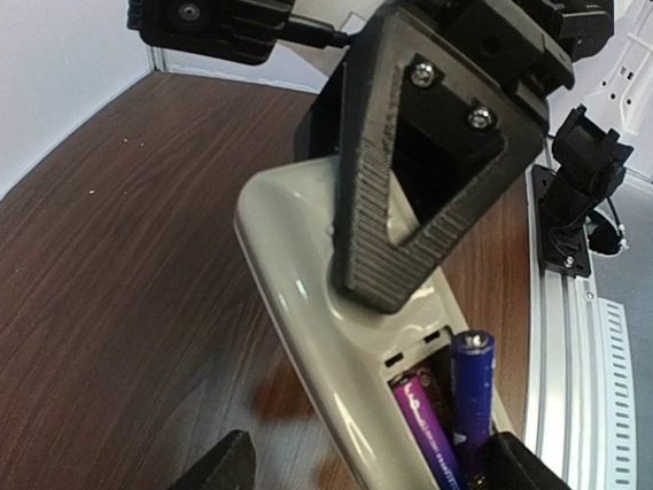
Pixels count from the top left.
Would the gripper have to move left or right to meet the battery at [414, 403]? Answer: Right
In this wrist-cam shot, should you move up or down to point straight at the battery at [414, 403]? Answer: Up
